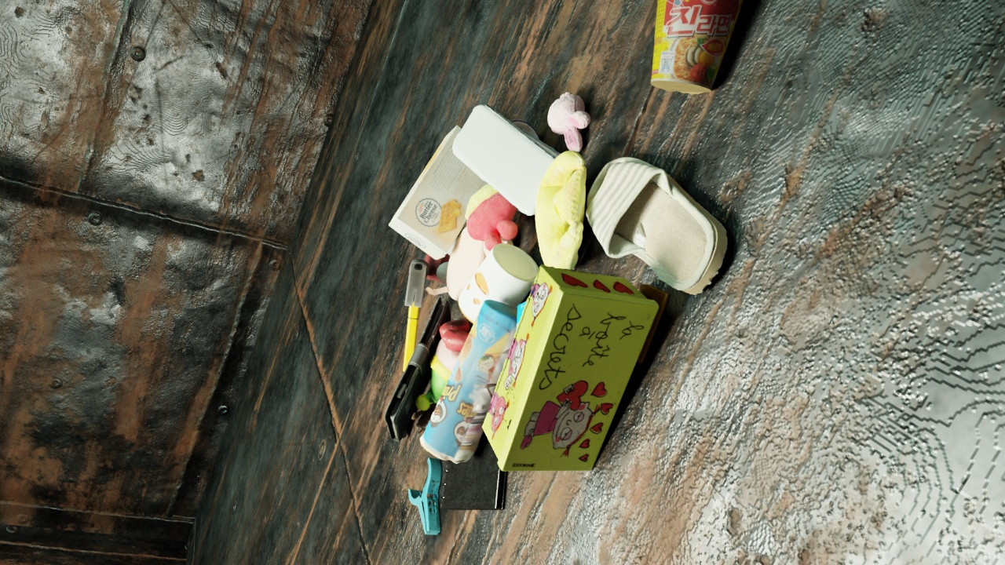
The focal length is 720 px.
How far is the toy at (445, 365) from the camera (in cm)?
110.4
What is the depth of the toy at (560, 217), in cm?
95.1
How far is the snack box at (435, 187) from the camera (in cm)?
123.4
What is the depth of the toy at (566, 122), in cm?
104.5
